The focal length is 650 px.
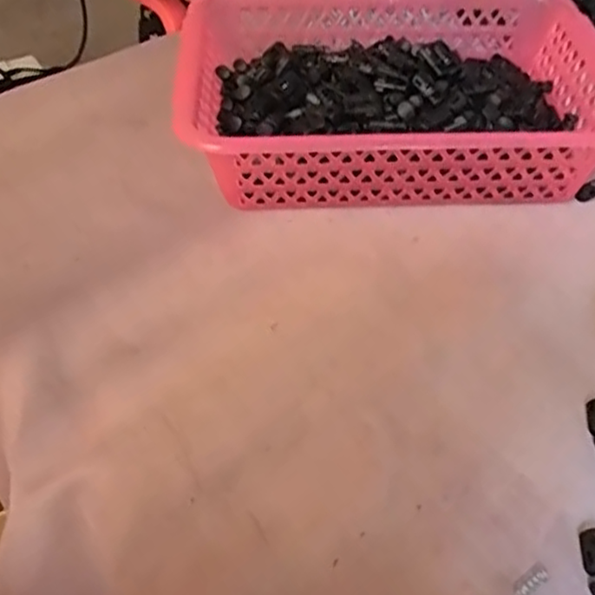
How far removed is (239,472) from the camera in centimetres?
31.8

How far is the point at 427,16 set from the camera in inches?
21.61

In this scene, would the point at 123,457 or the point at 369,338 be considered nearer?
the point at 123,457

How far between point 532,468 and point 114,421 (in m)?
0.219

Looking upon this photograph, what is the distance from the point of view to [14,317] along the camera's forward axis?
0.392 m

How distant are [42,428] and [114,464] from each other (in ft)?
0.174

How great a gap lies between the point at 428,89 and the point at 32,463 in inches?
14.18

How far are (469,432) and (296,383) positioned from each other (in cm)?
9.7

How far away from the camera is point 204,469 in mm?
319

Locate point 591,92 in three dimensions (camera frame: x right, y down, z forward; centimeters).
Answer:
(21.4, -14.9, 47.1)

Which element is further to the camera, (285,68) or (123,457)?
(285,68)

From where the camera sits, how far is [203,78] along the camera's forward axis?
467mm

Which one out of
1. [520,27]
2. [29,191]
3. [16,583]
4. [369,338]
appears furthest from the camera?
[520,27]

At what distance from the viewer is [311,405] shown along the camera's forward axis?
1.129 ft

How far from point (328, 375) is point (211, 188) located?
19.0cm

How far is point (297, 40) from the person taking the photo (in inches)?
21.78

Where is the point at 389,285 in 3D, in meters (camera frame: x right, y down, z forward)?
(0.058, -0.007, 0.410)

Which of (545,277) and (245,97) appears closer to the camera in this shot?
(545,277)

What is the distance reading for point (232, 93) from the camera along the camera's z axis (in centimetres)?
48.9

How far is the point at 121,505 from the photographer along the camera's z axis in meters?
0.314

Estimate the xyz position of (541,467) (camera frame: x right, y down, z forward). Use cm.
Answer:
(12.7, 8.8, 33.1)

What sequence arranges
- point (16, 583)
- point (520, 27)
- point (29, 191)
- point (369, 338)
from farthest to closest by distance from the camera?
point (520, 27), point (29, 191), point (369, 338), point (16, 583)

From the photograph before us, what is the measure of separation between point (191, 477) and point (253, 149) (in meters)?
0.202
